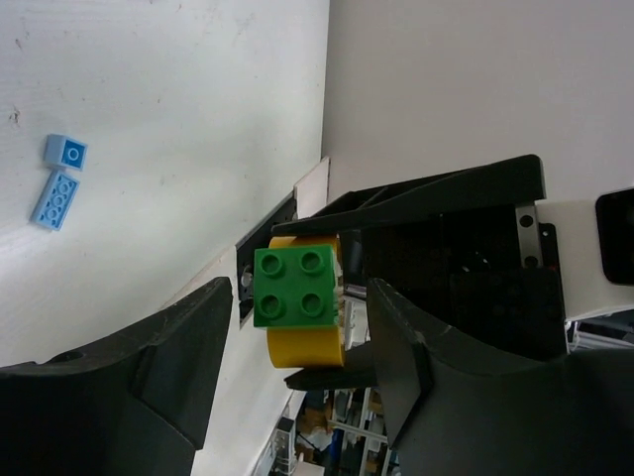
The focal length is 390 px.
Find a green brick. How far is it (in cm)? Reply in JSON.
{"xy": [293, 278], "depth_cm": 15.3}
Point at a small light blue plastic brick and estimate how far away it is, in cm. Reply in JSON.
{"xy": [57, 193], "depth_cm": 21.7}
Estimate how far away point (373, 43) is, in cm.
65.6
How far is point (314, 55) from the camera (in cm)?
59.0
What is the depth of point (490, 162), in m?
0.681
